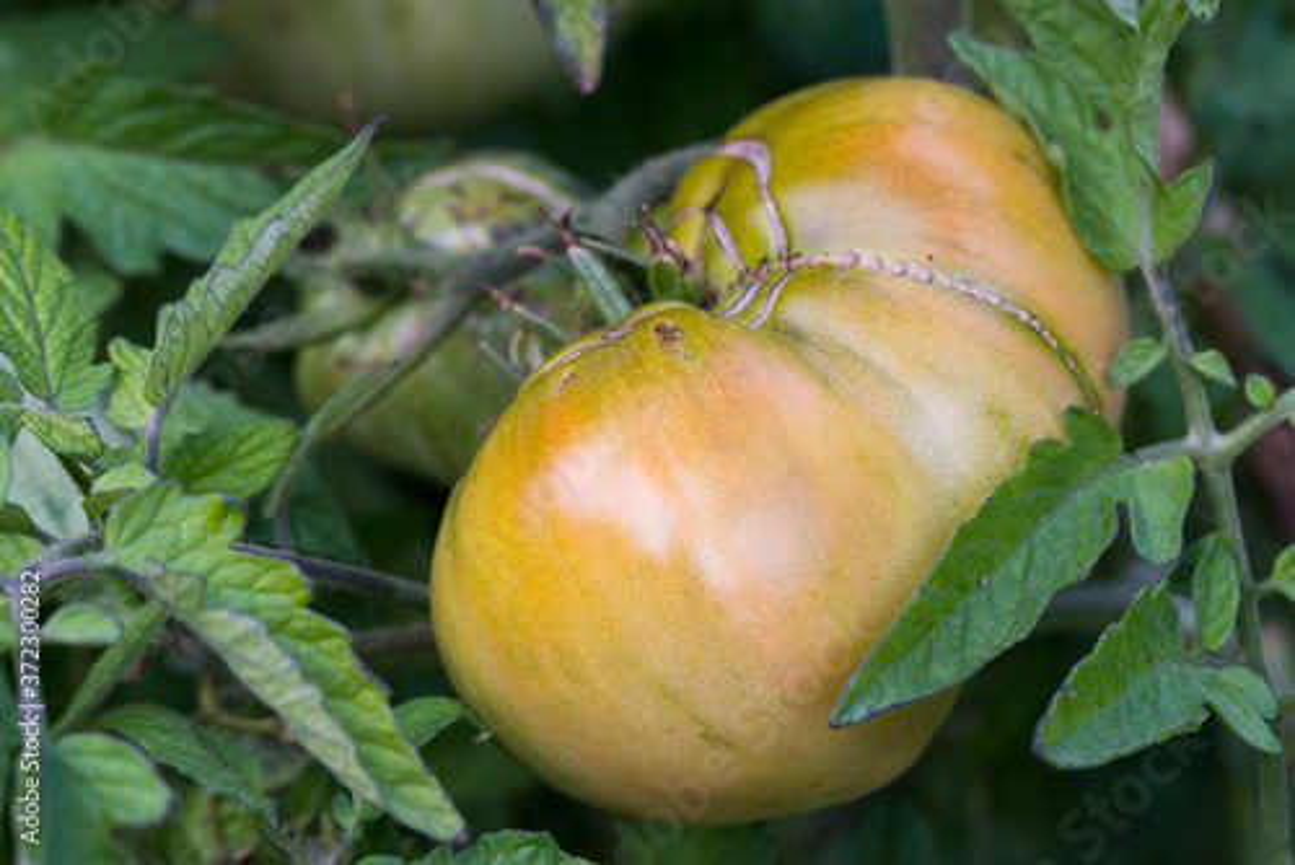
[request] ok so the unripe green tomato at (770, 459) or the tomato leaf at (275, 646), which is the big one
[reply] the unripe green tomato
[request] What is the distance between the camera and the unripe green tomato at (770, 459)? Measure in centimeters.
[reply] around 29.4cm
[request] What depth does the camera see the tomato leaf at (275, 646) at? Measure in centimeters.
[reply] around 27.5cm
